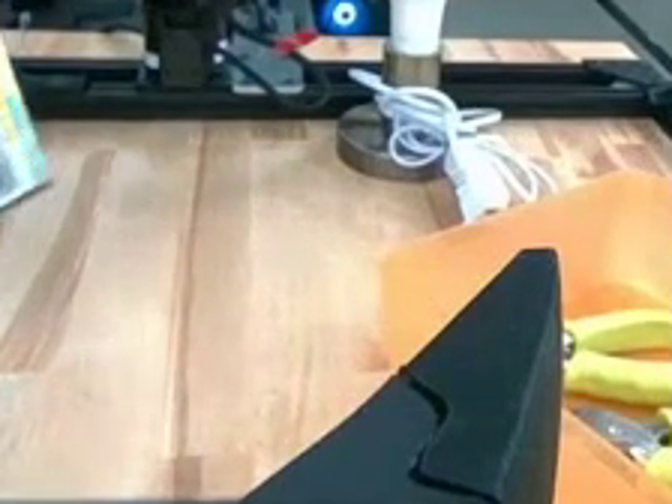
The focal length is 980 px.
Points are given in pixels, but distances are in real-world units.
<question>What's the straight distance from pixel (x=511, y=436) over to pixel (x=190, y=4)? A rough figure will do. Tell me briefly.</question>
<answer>Around 67 centimeters.</answer>
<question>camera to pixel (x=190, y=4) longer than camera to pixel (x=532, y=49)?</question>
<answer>no</answer>
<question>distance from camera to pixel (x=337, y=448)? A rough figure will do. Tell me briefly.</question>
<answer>Estimated at 7 centimeters.</answer>
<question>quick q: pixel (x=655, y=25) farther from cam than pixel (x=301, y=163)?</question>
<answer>yes</answer>
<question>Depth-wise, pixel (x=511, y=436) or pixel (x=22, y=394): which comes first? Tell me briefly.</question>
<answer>Pixel (x=511, y=436), by the look of it.</answer>
